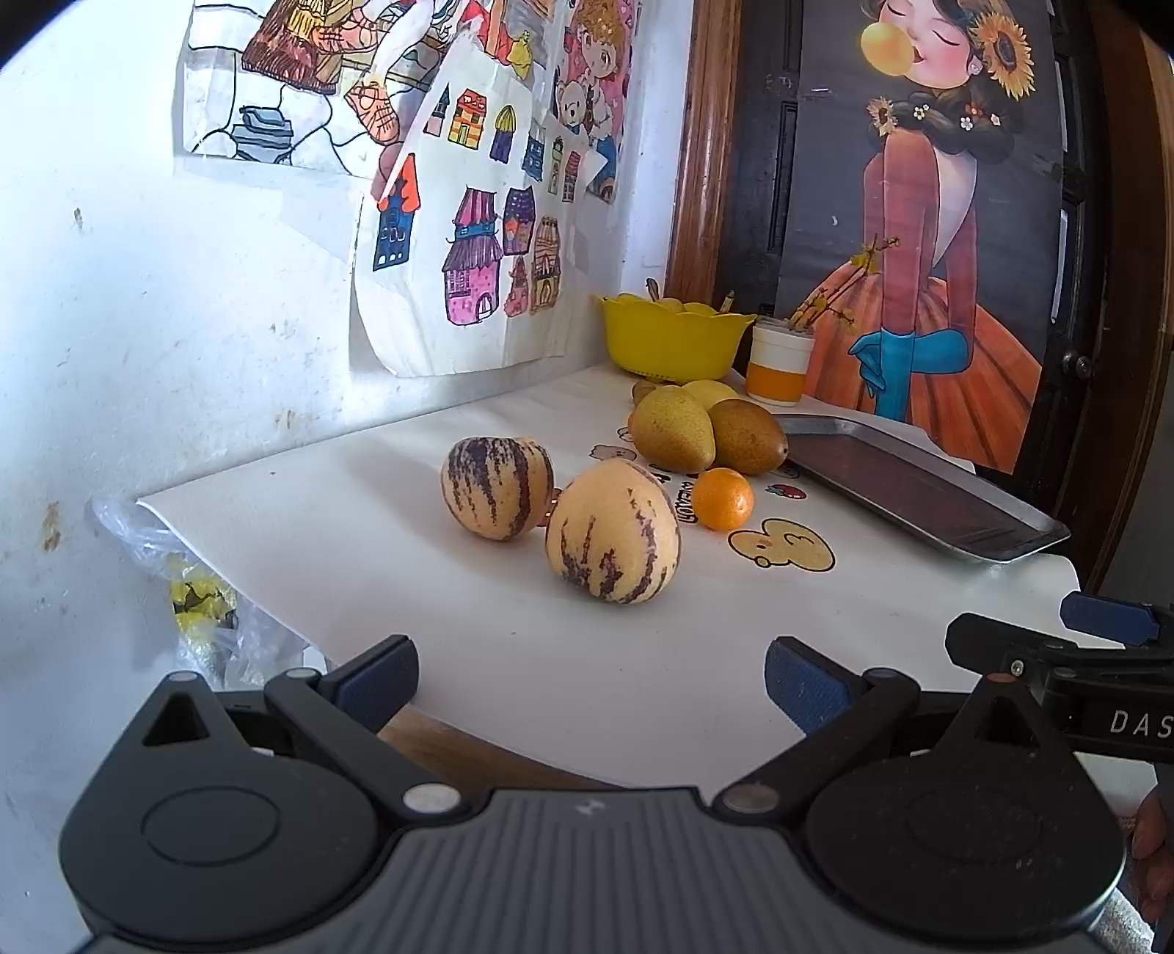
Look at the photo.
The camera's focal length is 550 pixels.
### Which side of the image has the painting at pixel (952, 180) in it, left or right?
Right

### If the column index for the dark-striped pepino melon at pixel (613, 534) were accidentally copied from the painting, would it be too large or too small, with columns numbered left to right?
Too large

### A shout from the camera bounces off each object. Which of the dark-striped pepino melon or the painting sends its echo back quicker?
The dark-striped pepino melon

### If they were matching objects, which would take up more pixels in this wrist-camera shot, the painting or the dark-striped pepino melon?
The dark-striped pepino melon

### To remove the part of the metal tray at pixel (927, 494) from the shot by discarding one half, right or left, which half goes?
Right

